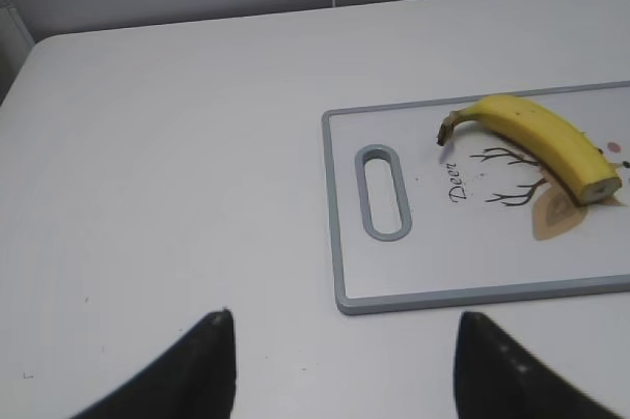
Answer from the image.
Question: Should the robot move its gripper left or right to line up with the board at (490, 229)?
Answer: Right

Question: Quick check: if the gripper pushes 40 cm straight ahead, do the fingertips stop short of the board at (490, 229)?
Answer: No

